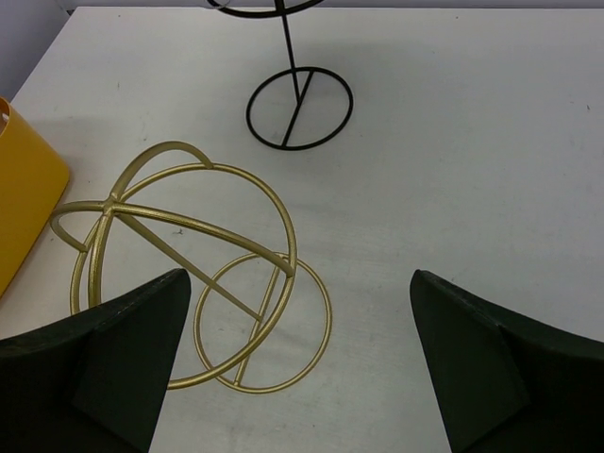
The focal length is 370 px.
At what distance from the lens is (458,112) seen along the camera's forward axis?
451 mm

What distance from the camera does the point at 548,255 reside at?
1.182 ft

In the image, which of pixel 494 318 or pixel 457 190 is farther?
pixel 457 190

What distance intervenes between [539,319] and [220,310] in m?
0.309

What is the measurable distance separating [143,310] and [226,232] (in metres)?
0.063

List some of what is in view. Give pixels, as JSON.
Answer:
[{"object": "gold stand", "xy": [178, 254]}]

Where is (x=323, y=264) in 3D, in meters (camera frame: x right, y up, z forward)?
(0.025, -0.042, 0.396)

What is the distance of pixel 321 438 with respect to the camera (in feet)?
1.070

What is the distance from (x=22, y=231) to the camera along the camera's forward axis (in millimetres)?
442

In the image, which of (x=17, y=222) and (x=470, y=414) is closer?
(x=470, y=414)

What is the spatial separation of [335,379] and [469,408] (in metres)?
0.269

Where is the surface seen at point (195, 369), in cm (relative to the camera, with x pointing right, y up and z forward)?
(-10.5, -14.5, 37.1)

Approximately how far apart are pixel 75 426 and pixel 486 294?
14.14 inches

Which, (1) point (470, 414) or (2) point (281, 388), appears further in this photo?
(2) point (281, 388)

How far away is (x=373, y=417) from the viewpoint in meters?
0.326

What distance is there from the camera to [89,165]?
0.518 m

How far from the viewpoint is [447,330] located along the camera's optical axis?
108 mm

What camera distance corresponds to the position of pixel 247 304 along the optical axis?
39.1cm
